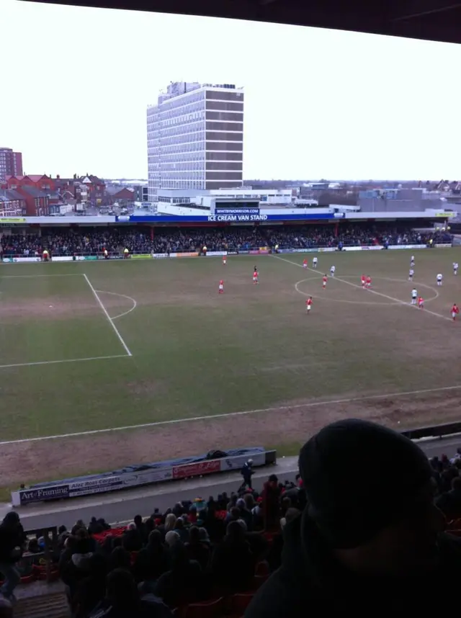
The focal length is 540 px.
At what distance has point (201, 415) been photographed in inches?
739

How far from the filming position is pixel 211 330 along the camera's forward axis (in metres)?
29.8

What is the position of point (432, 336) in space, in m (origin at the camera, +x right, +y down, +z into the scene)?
(10.85, 1.45, 28.88)

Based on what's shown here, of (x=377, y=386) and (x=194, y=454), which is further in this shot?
(x=377, y=386)

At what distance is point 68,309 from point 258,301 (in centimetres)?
1266

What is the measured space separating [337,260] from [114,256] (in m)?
24.0

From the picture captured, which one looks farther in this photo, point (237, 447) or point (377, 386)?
point (377, 386)

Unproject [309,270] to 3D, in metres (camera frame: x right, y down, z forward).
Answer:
(7.44, -3.64, 50.75)

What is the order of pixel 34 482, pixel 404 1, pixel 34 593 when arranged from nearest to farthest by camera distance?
pixel 34 593
pixel 404 1
pixel 34 482

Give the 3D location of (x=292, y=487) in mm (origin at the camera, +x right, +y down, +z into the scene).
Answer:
(1233, 3583, 10766)

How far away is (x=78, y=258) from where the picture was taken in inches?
2208

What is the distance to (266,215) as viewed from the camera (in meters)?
64.6

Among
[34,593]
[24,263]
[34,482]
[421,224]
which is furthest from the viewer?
[421,224]

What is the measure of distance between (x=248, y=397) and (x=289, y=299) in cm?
1853

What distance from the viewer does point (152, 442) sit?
16734 millimetres

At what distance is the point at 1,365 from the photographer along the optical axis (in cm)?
2386

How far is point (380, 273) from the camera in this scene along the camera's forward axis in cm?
4916

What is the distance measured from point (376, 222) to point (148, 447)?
63088mm

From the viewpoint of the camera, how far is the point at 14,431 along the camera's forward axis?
17.4 meters

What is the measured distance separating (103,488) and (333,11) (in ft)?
40.3

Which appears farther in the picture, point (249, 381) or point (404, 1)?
point (249, 381)

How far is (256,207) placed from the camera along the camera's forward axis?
71375 millimetres

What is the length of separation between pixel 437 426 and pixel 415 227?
63466 mm
